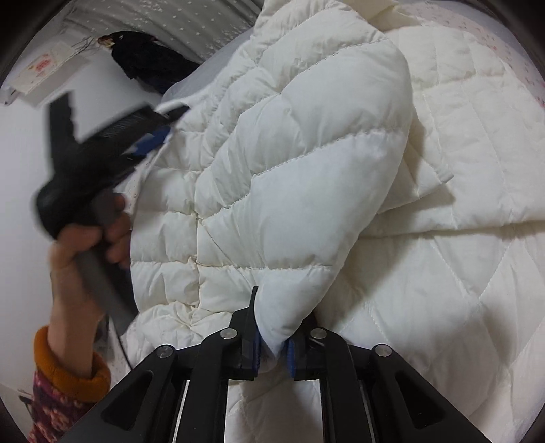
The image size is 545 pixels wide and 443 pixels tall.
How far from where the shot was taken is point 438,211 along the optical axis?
0.08m

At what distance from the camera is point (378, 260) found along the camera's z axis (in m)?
0.10

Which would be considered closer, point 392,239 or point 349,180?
point 349,180

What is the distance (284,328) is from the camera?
3.13 inches

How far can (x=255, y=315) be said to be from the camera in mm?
92

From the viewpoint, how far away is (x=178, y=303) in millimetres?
149

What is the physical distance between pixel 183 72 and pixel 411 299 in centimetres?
261.3

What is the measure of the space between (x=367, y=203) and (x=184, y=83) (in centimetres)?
155.1

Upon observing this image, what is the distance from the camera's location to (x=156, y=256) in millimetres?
155

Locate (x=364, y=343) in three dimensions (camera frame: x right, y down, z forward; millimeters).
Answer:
(48, 56, 95)

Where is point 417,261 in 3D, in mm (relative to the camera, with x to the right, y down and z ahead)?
(77, 12, 93)

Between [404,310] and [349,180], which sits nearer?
[349,180]

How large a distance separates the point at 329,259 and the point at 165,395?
7.0 cm

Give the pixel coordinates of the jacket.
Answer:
(306,170)

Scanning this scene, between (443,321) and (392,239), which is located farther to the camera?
(392,239)

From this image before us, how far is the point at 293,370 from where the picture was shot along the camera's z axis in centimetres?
6.7

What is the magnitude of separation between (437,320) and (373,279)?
4.4cm

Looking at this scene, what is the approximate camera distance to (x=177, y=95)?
93.6 centimetres
